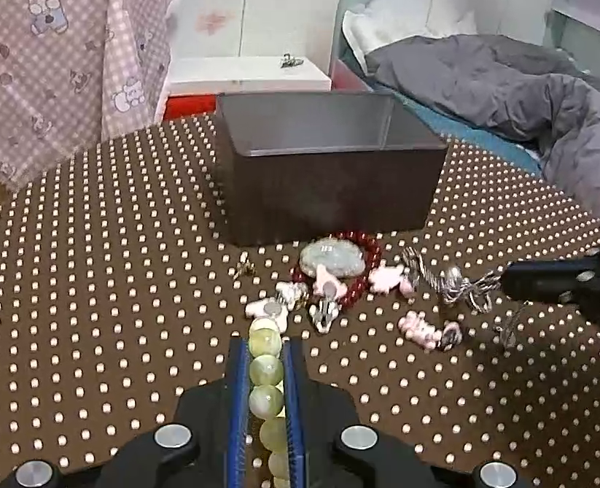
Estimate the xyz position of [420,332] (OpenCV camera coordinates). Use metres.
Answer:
(0.066, 0.048, 0.239)

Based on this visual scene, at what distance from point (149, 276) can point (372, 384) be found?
0.142 metres

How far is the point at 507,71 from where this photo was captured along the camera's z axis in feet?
4.298

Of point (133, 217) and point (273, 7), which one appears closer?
point (133, 217)

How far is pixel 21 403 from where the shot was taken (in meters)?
0.176

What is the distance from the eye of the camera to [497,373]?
0.228m

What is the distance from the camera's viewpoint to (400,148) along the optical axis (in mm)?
270

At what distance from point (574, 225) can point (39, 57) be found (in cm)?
98.9

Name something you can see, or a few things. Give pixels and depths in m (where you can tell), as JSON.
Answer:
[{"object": "dark open box", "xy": [329, 176], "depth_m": 0.268}, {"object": "pale pendant", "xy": [333, 260], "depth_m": 0.270}, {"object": "round table", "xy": [89, 300], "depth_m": 0.234}, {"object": "grey duvet", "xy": [541, 110], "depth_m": 1.091}, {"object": "pink checked cloth", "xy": [38, 59], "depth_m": 0.788}, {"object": "pale green bead bracelet", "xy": [267, 398]}]

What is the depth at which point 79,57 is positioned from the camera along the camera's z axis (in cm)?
81.3

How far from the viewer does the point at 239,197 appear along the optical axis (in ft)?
0.858

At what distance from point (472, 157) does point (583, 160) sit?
63.0cm

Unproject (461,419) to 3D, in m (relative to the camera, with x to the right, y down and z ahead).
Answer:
(0.082, 0.087, 0.204)

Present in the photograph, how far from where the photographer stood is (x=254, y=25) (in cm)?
157.6

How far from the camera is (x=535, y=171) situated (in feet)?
3.584

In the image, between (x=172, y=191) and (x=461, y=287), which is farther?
(x=172, y=191)

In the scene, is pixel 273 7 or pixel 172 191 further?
pixel 273 7

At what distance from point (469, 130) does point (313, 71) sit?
0.625m
